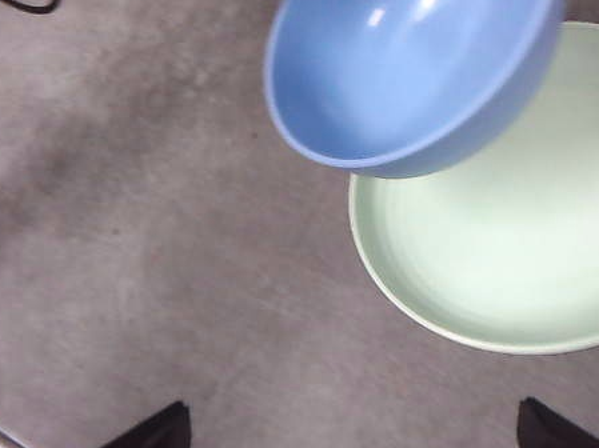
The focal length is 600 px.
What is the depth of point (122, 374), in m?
0.390
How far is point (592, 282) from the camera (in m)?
0.315
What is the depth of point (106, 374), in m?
0.394
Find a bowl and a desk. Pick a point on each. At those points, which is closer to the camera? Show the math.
Bowl: at (403, 56), depth: about 30.1 cm
Desk: at (116, 224), depth: about 43.7 cm
Compare the depths: 30.1 < 43.7
Closer to the camera: bowl
